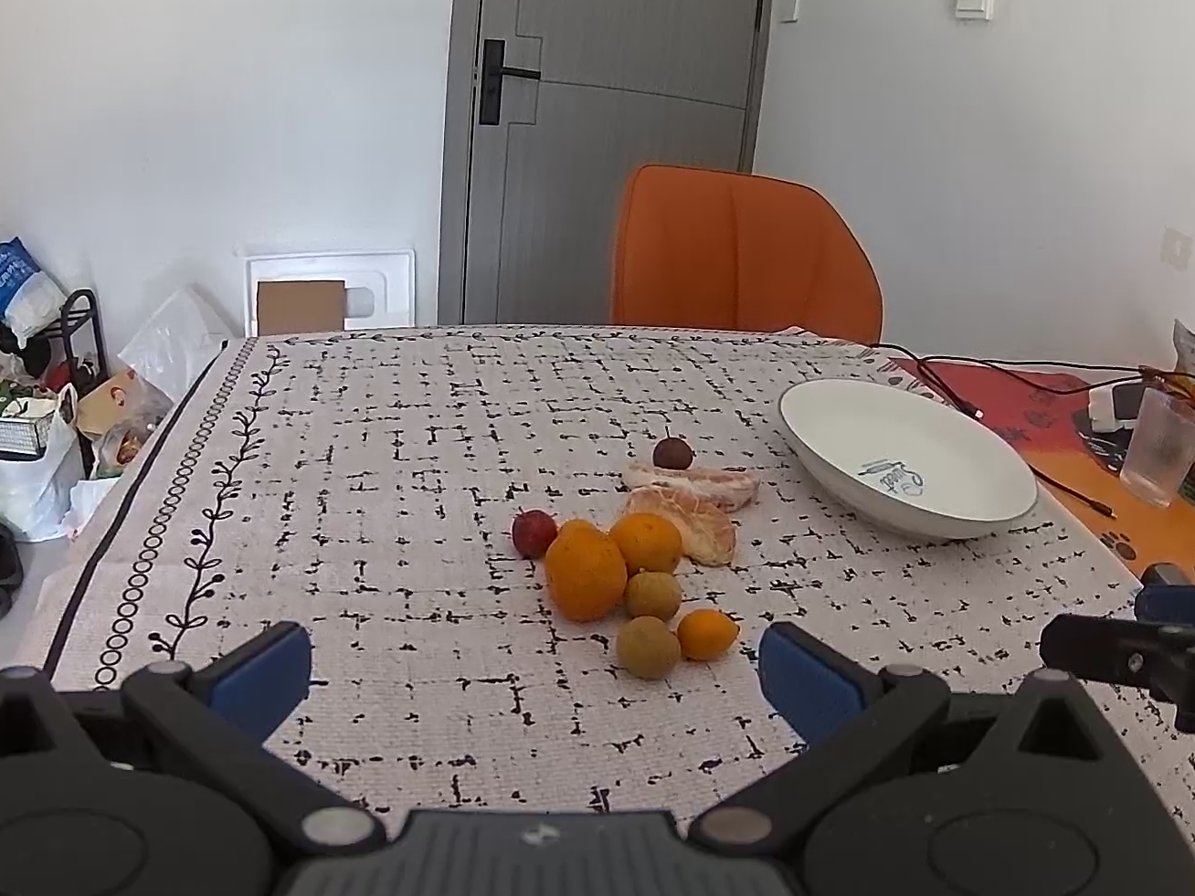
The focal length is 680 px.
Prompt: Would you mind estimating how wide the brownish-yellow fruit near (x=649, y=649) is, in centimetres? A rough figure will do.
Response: About 3 centimetres across.

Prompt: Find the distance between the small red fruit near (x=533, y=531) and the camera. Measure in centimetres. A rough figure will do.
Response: Estimated at 35 centimetres.

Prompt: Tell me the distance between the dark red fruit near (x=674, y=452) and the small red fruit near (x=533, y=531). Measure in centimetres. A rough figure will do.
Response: About 13 centimetres apart.

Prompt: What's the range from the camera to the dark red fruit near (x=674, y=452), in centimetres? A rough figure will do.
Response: Depth: 44 centimetres.

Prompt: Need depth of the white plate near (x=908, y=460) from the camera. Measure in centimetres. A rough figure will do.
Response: The depth is 48 centimetres.

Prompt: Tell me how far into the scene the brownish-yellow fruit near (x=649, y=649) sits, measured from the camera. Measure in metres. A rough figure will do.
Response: It's 0.28 metres away.

